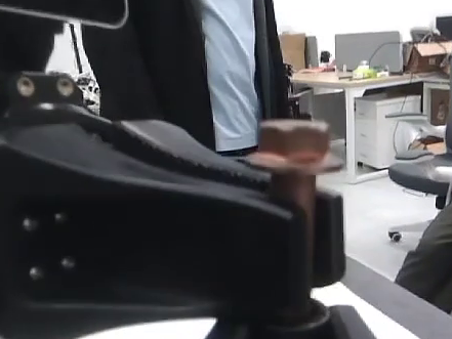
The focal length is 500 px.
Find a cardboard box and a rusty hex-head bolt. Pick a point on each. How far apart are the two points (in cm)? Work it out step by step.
Cardboard box: at (426, 55), depth: about 339.0 cm
Rusty hex-head bolt: at (294, 146), depth: about 9.7 cm
Offset across the image: about 132.1 cm
Depth offset = 339.0 - 9.7 = 329.3 cm
Distance = sqrt(offset across the image^2 + depth offset^2) = sqrt(132.1^2 + 329.3^2) = 354.8 cm
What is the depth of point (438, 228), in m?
1.557
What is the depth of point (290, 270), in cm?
10.1
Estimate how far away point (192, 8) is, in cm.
108.9
